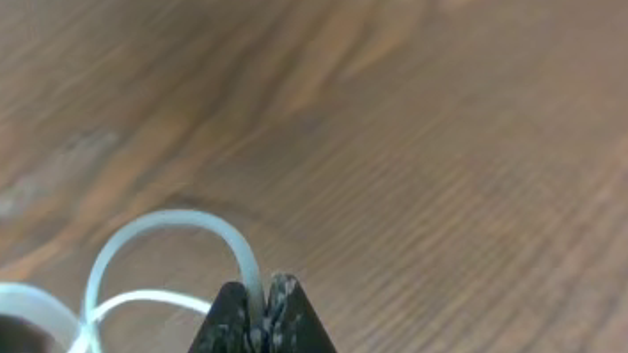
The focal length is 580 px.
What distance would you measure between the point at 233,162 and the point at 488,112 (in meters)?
0.136

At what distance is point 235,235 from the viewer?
288 millimetres

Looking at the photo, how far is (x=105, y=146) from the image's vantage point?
0.294 metres

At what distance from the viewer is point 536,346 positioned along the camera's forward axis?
28.6 cm

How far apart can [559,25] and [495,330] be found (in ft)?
0.547

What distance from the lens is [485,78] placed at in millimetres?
316

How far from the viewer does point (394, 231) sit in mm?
294

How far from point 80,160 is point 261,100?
10.1cm

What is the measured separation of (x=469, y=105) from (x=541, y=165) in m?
0.046

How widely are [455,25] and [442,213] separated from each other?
0.345 ft

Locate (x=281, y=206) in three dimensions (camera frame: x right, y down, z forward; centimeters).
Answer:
(-1.7, 1.5, 29.3)

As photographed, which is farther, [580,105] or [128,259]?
[580,105]

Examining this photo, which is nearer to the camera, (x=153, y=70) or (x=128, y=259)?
(x=128, y=259)

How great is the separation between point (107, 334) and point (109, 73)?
13.7 cm

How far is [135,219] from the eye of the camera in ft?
0.940

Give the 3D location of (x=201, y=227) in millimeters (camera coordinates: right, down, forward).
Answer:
(-57, 26, 288)

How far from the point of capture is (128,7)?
0.314 m

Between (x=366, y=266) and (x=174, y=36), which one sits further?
(x=174, y=36)

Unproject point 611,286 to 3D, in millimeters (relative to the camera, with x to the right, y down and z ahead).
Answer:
(139, 51, 294)

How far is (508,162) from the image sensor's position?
30.6 cm

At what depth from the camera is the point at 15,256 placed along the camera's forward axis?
0.912ft
